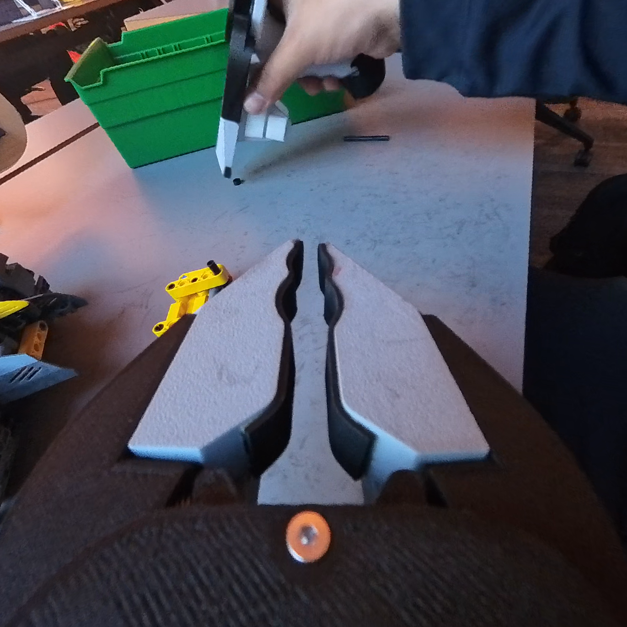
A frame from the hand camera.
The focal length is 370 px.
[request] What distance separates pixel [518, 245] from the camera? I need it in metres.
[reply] Approximately 0.244 m.
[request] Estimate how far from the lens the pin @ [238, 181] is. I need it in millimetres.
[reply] Depth: 354 mm.
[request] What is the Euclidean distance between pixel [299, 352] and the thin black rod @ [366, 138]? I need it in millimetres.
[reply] roughly 265 mm
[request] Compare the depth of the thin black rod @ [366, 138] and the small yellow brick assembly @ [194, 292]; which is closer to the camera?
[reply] The small yellow brick assembly is in front.
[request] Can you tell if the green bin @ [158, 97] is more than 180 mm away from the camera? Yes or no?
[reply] Yes
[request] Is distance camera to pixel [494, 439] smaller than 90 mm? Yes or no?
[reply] Yes
